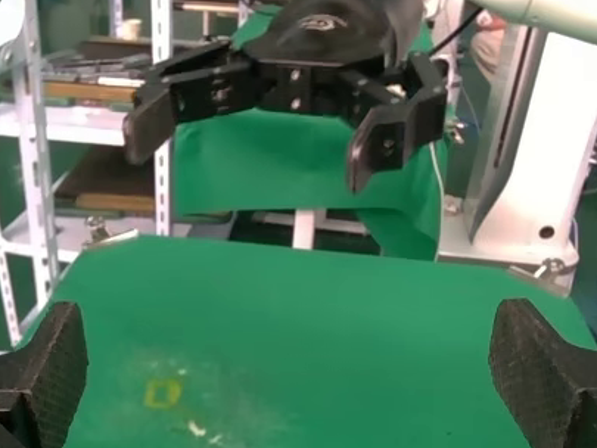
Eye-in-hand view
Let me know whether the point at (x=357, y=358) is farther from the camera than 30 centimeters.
Yep

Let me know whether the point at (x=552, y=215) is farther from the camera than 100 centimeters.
Yep

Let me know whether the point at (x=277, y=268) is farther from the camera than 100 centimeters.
Nope

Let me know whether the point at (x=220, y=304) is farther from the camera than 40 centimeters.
Yep

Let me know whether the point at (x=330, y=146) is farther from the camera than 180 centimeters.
Nope

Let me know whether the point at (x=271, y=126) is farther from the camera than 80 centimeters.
Yep

